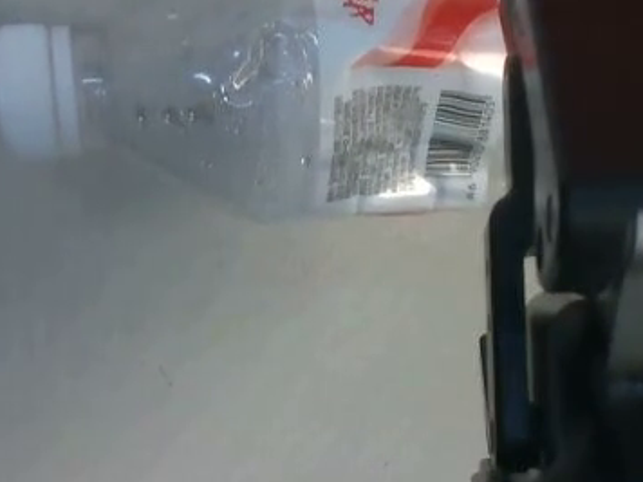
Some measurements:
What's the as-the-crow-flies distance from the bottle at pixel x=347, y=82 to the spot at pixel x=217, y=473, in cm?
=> Straight line: 21 cm.
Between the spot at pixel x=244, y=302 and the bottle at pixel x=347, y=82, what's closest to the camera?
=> It's the bottle at pixel x=347, y=82.
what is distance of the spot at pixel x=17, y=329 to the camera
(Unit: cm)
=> Looks like 36 cm.
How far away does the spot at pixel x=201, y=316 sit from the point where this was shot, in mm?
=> Close to 374 mm.
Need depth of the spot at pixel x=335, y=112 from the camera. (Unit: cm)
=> It's roughly 27 cm from the lens.
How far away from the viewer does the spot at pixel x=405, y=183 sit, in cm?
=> 29 cm.
